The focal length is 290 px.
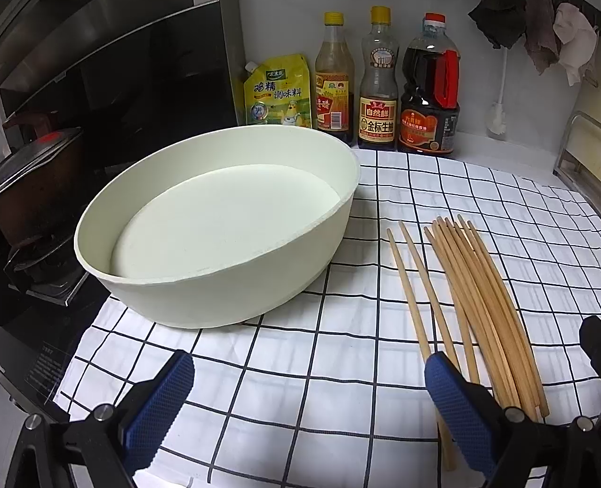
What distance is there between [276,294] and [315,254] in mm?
40

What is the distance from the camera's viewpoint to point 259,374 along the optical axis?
7.43 inches

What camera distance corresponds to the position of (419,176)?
38.4cm

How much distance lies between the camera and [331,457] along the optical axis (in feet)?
0.448

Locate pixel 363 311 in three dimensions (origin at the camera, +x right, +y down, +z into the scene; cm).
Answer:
(5.2, 5.5, 22.7)

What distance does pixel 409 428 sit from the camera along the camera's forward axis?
0.483 ft

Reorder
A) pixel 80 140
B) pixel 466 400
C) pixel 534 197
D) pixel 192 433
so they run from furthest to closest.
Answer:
1. pixel 534 197
2. pixel 80 140
3. pixel 192 433
4. pixel 466 400

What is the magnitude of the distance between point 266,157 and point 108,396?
341 millimetres

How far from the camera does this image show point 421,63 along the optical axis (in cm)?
35.4

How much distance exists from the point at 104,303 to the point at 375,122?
0.459 metres

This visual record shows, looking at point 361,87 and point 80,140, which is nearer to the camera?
point 80,140

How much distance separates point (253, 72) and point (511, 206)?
49.4cm

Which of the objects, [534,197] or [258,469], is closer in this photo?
[258,469]

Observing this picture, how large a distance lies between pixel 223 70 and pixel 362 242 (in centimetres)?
37.7

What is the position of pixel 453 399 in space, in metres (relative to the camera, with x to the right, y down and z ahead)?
(0.051, 0.050, 0.075)

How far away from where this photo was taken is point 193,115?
48.0cm

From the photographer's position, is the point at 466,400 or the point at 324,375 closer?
the point at 466,400

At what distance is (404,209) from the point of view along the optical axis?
0.336m

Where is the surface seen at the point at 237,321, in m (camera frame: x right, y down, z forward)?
(-0.048, 0.058, 0.210)

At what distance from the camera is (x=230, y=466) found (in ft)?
0.436

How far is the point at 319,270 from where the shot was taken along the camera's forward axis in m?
0.232

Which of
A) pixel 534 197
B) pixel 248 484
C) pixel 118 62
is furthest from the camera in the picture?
pixel 118 62

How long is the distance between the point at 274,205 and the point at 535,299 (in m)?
0.299
